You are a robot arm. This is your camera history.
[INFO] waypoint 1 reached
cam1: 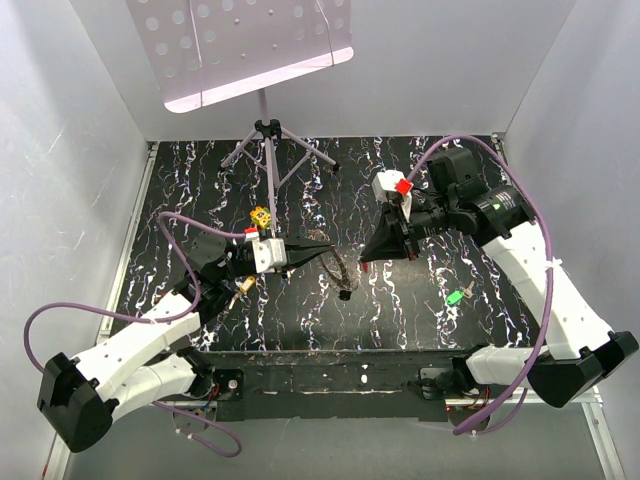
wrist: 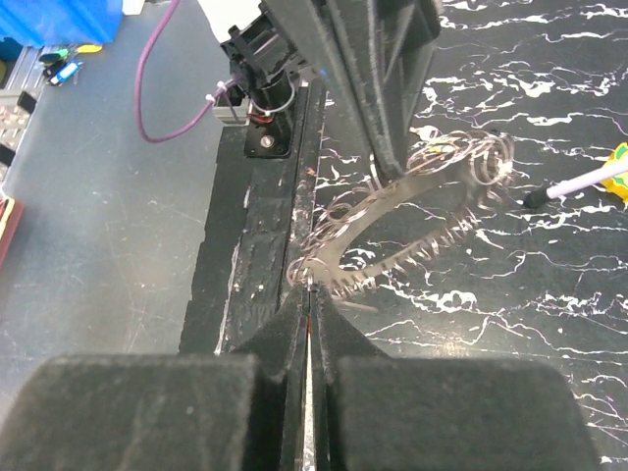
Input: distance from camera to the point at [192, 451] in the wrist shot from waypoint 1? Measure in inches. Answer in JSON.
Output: {"value_in": 1.1}
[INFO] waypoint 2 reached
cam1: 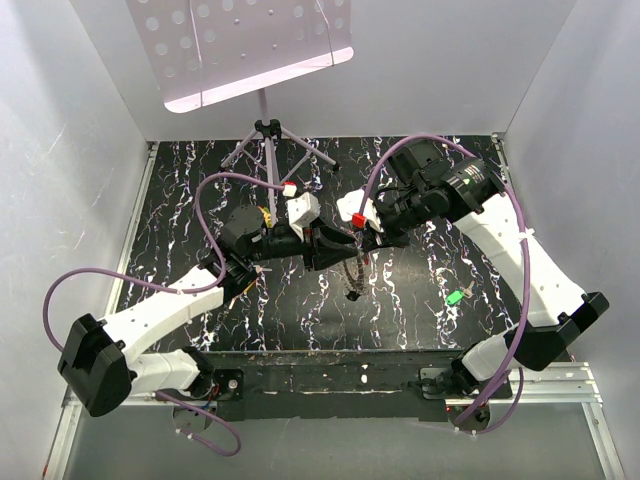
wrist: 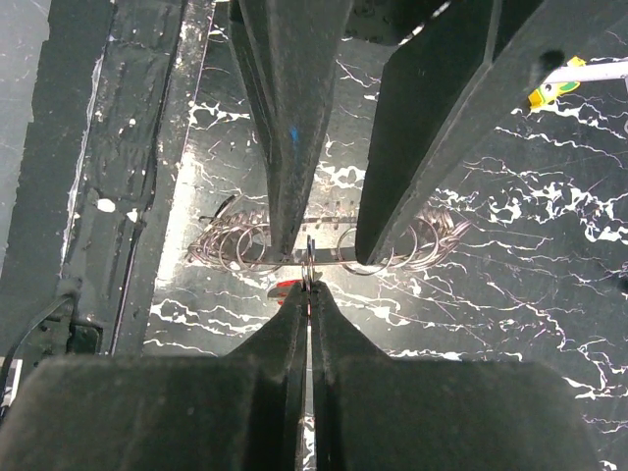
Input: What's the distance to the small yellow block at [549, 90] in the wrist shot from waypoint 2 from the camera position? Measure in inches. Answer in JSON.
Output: {"value_in": 17.0}
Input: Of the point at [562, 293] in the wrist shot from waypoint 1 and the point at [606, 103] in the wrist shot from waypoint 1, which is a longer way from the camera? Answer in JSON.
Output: {"value": "point at [606, 103] in the wrist shot from waypoint 1"}
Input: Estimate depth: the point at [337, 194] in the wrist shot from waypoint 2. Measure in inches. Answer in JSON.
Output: {"value_in": 16.9}
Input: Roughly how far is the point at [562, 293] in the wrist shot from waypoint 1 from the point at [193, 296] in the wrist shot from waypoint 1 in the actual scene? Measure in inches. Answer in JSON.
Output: {"value_in": 17.4}
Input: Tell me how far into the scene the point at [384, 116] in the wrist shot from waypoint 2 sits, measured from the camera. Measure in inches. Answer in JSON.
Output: {"value_in": 5.2}
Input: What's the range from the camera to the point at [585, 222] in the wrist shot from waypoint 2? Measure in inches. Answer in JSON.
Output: {"value_in": 18.7}
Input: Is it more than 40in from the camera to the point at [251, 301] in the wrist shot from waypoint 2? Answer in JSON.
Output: {"value": false}
